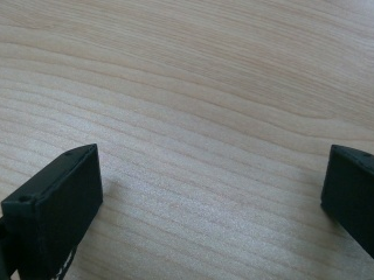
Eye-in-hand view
(1) dist the desk at column 193, row 75 to the surface at column 323, row 93?
1. 3.4 cm
2. 0.9 cm
3. 1.8 cm
4. 6.5 cm
Solution: 4
(2) From this vantage point, how far off is the desk at column 193, row 75?
1. 4.2 cm
2. 7.4 cm
3. 13.0 cm
Solution: 3
(3) camera to the surface at column 275, row 131 distance pls
1. 18.7 cm
2. 11.4 cm
Solution: 2
(4) Estimate how far from the lens the surface at column 318, row 28 is.
1. 7.1 cm
2. 14.4 cm
3. 29.5 cm
Solution: 2
(5) What's the camera's distance to the surface at column 40, row 143?
1. 11.3 cm
2. 3.1 cm
3. 21.6 cm
4. 5.9 cm
Solution: 1
(6) What distance separates the surface at column 165, row 37 from the camera?
1. 14.2 cm
2. 6.8 cm
Solution: 1
(7) What's the camera's distance to the surface at column 167, row 88?
1. 6.1 cm
2. 12.6 cm
3. 3.0 cm
4. 26.0 cm
Solution: 2
(8) How long would a straight line from the surface at column 167, row 88 to the surface at column 40, row 143 be?
1. 2.1 cm
2. 6.4 cm
3. 3.7 cm
Solution: 2
